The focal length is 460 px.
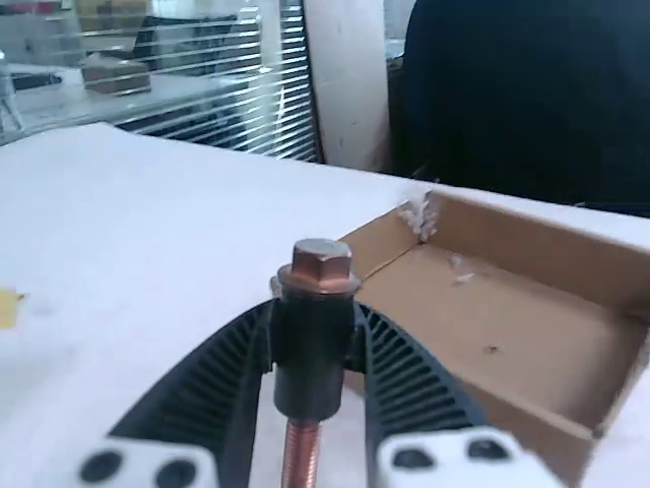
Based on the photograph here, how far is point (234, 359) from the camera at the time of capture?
10.3 cm

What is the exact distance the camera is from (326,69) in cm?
104.6

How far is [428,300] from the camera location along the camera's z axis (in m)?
0.272

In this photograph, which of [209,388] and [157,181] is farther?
[157,181]

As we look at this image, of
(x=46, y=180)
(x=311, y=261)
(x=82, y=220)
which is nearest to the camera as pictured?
(x=311, y=261)

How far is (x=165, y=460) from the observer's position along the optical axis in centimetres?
7.3

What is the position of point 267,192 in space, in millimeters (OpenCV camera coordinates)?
(-68, -52, 458)

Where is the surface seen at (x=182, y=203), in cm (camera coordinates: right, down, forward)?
(-14.8, -3.9, 44.3)

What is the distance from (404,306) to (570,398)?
95 millimetres

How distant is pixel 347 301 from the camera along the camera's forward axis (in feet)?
0.387

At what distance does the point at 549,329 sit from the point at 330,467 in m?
0.139

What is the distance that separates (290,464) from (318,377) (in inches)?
1.20

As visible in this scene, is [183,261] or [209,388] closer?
[209,388]

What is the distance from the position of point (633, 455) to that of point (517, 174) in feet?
1.416

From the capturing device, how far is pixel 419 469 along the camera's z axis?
0.238 ft

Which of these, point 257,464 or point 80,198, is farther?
point 80,198

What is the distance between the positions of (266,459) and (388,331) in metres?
0.116

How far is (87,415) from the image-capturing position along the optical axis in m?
0.219

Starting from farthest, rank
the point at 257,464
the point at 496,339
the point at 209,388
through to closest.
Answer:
1. the point at 496,339
2. the point at 257,464
3. the point at 209,388

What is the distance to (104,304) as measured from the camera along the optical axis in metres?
0.299

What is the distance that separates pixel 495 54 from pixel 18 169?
1.903 ft

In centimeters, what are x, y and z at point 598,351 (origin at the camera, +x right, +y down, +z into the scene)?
(13.4, 5.5, 23.4)

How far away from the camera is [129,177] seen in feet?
1.698
